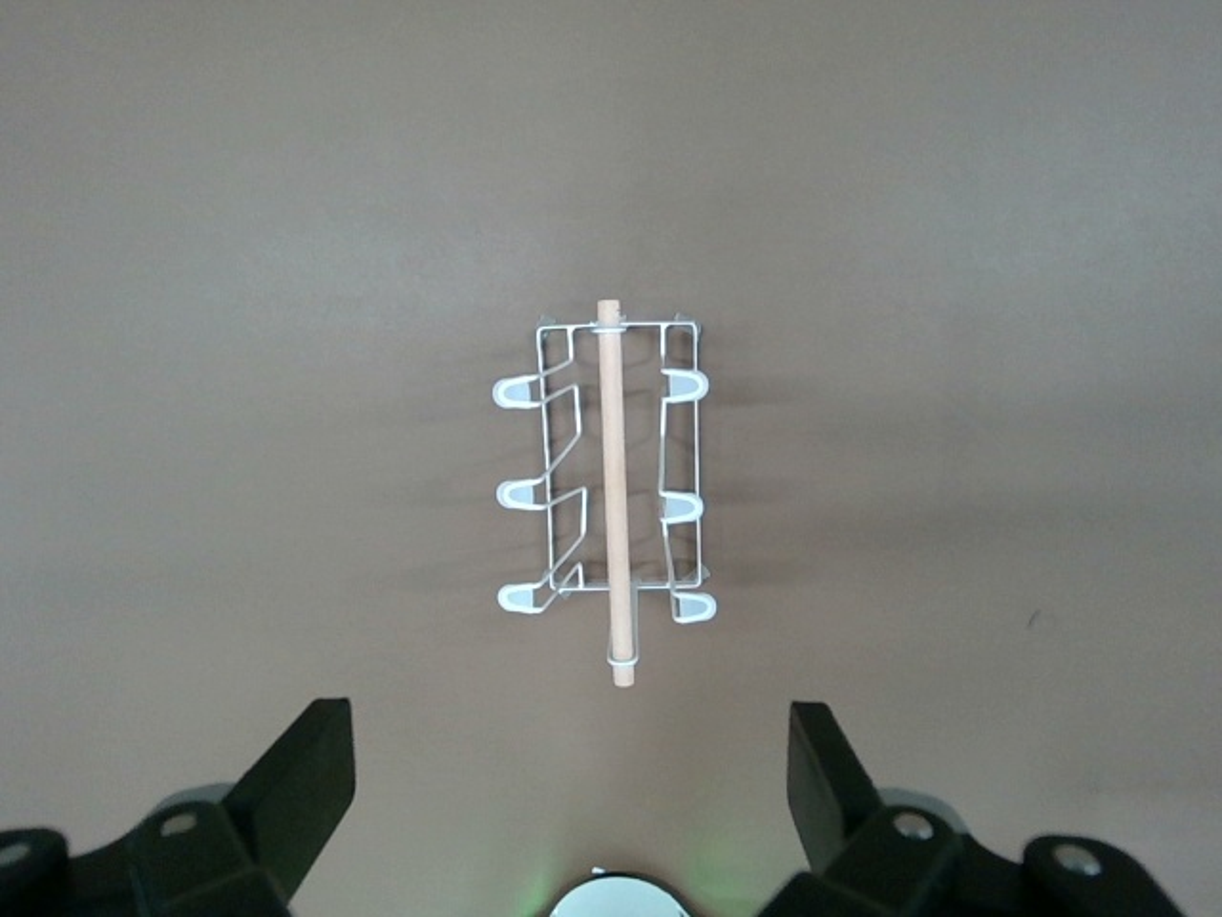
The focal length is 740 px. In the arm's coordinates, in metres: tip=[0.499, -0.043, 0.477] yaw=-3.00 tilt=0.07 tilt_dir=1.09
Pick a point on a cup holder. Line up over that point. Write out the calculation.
Cup holder: pixel (608, 480)
Where the gripper would land: (620, 496)
Error right in the image ≈ -0.007 m
Error up in the image ≈ 0.011 m
Image right, in the arm's axes = (cos(yaw), sin(yaw)) = (cos(-3.00), sin(-3.00)) = (-0.990, -0.141)
Image up, in the arm's axes = (-sin(yaw), cos(yaw)) = (0.141, -0.990)
Move = error right · image right + error up · image up = -0.007 · (-0.990, -0.141) + 0.011 · (0.141, -0.990) = (0.008, -0.010) m
Goal = tip + move = (0.499, -0.043) + (0.008, -0.010) = (0.507, -0.053) m
Length of the move = √(0.008² + (-0.010)²) = 0.013 m
Lined up before moving (within 0.02 m)? 0.013 < 0.02, so yes
